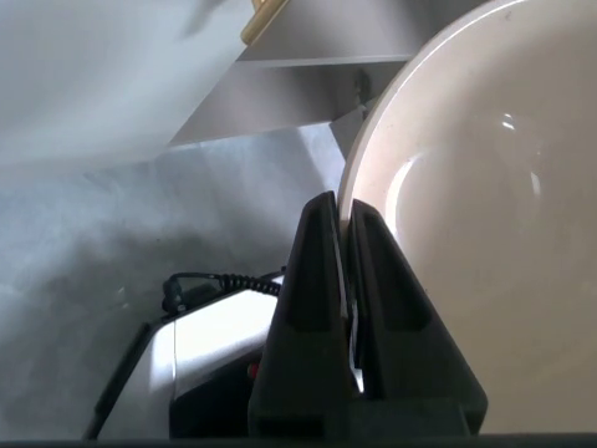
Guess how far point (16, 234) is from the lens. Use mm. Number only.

652

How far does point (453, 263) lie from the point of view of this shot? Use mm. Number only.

167

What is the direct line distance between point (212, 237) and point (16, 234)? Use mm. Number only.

324

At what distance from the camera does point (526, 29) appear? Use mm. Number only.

125

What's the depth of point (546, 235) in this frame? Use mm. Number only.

164

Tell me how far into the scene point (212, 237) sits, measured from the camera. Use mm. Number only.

820

